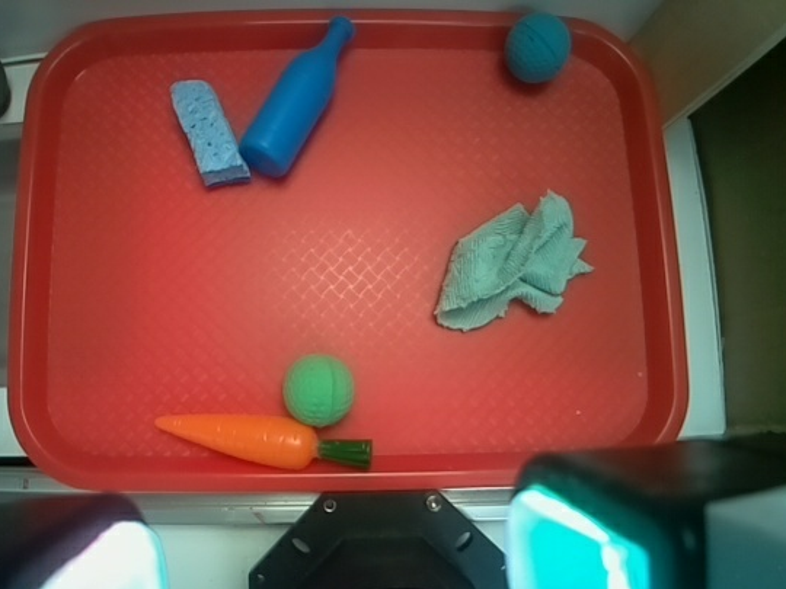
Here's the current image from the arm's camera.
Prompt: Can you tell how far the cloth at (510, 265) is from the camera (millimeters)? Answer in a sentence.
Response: The z-distance from the camera to the cloth at (510, 265) is 282 mm.

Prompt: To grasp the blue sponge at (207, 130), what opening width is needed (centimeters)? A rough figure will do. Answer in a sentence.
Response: To grasp the blue sponge at (207, 130), the gripper must open about 3 cm.

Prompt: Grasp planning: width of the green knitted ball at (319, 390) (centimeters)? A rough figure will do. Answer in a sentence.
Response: The real-world width of the green knitted ball at (319, 390) is close to 4 cm.

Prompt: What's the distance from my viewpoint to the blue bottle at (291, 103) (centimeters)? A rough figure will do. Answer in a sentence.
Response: The z-distance from the camera to the blue bottle at (291, 103) is 28 cm.

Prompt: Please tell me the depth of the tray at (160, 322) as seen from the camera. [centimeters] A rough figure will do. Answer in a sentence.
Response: Seen from the camera, the tray at (160, 322) lies at a depth of 29 cm.

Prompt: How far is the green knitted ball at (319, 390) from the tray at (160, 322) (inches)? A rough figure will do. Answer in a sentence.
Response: The direct distance between the green knitted ball at (319, 390) and the tray at (160, 322) works out to 4 in.

